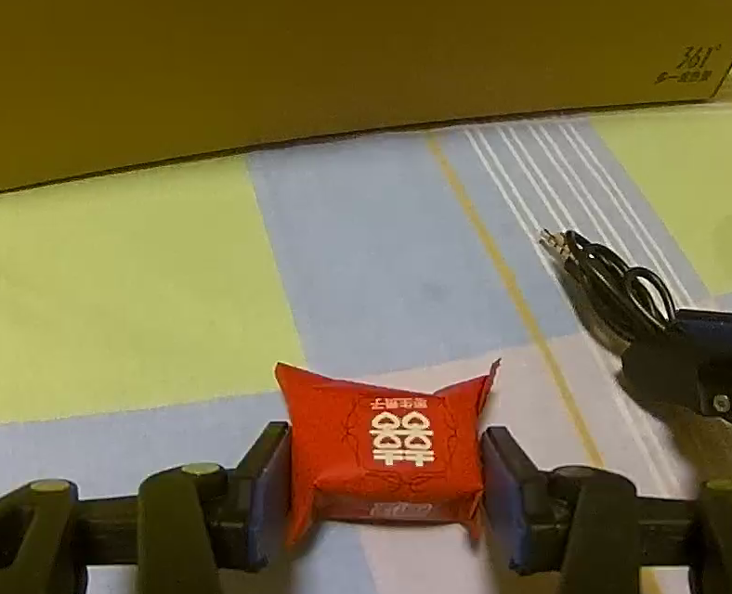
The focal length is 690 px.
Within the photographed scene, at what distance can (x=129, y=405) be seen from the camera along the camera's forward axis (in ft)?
0.576

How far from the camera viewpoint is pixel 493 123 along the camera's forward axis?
0.876ft

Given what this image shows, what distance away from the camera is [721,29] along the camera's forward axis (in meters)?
0.261

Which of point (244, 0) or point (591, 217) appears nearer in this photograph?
point (244, 0)

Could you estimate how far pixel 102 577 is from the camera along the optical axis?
0.145 meters

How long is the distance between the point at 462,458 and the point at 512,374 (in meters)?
0.058

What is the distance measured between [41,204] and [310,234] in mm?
91

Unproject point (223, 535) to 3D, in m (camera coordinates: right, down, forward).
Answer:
(-0.022, 0.037, 0.100)

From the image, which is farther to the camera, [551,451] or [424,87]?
[424,87]

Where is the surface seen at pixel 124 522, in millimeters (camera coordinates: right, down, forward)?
(-37, 34, 96)

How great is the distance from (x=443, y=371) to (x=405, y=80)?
0.340 ft

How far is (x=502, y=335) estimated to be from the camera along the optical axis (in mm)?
206

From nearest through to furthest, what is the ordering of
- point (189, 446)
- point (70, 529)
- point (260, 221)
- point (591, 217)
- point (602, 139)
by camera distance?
point (70, 529) < point (189, 446) < point (260, 221) < point (591, 217) < point (602, 139)

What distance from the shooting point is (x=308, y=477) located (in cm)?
14.1

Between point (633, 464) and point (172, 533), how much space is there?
0.472 feet

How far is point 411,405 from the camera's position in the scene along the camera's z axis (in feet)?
0.503

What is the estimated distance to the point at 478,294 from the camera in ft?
0.703

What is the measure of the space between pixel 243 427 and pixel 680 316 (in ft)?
0.405

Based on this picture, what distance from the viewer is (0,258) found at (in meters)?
0.195

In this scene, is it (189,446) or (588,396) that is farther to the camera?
(588,396)

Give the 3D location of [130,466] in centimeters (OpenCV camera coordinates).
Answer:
(-6.0, 4.3, 16.5)

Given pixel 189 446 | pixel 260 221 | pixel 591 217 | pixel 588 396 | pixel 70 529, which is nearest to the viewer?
pixel 70 529

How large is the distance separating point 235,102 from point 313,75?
0.027 meters
